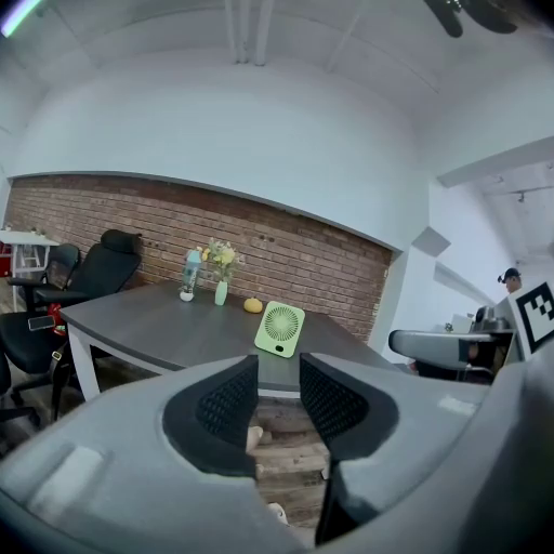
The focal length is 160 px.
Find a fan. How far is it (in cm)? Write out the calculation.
Pixel: (281, 320)
Edges: (261, 323), (299, 335)
Span in the image = sqrt((299 - 261)^2 + (335 - 323)^2) = 40 px
Physical span: about 13.5 cm
Distance = focal length * physical span / span in the image = 160 * 13.5 / 40 = 54.0 cm
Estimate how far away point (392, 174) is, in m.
1.13
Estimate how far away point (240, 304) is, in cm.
96.5
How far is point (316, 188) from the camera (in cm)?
103.8
